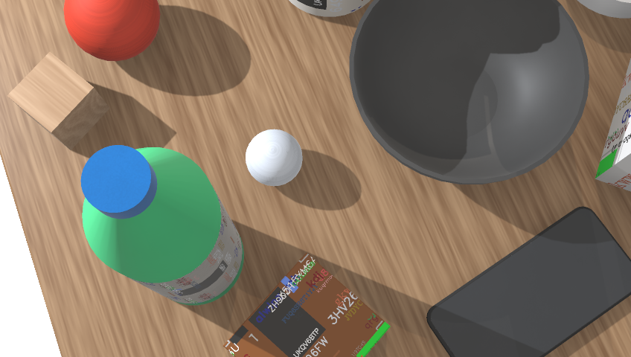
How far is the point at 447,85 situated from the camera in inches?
22.26

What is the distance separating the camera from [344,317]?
19.70 inches

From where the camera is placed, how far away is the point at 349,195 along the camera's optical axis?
0.55 meters

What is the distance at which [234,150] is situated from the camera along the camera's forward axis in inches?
21.96

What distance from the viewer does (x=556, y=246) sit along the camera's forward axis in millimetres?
531

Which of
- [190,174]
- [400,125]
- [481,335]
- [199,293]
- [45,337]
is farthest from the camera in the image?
[45,337]

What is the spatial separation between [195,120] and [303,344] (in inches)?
7.23

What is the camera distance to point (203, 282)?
0.45 m

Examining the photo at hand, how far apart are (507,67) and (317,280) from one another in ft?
0.70

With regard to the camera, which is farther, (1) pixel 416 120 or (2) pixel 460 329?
(1) pixel 416 120

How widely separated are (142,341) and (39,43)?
239 millimetres

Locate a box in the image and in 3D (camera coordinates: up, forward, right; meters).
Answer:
(308, 319), at (-0.092, 0.500, -0.005)

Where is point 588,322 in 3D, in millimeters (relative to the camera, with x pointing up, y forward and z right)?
(-97, 518, 185)

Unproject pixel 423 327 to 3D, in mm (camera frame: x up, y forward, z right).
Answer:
(-102, 526, 74)

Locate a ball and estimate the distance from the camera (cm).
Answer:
(274,158), 51.6 cm

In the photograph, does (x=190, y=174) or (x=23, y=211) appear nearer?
(x=190, y=174)

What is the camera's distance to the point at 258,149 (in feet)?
1.70

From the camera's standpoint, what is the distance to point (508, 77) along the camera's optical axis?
56.4 centimetres
